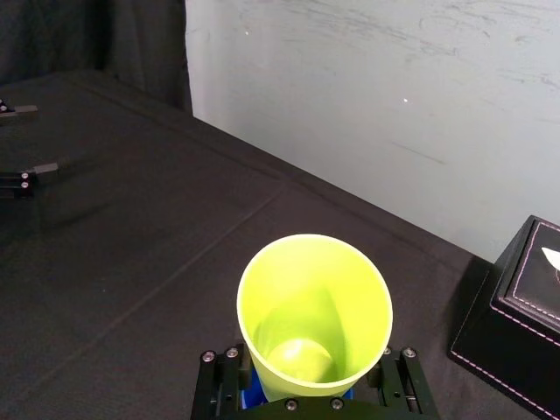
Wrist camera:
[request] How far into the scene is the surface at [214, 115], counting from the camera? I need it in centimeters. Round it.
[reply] 102 centimeters
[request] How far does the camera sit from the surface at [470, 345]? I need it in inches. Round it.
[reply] 11 inches
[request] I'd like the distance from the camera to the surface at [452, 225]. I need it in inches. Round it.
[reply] 28 inches
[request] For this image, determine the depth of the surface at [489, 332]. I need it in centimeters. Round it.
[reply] 27 centimeters
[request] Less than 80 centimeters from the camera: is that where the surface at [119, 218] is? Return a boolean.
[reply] True
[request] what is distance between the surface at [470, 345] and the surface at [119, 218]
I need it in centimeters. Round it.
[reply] 40 centimeters
